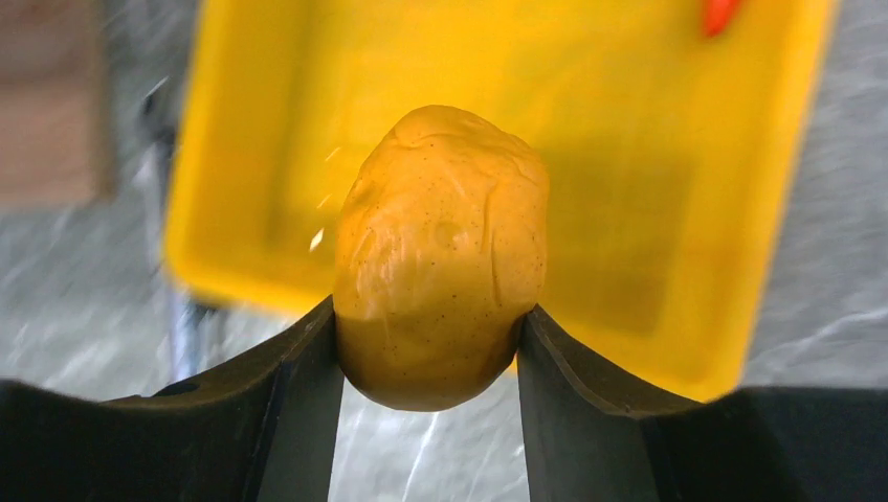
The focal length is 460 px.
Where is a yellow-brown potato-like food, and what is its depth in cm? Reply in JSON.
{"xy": [441, 251], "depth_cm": 10.8}
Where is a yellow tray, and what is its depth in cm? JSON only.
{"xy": [649, 209], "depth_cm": 22.9}
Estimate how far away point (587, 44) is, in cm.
23.0
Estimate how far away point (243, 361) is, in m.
0.09
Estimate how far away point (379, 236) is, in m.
0.11
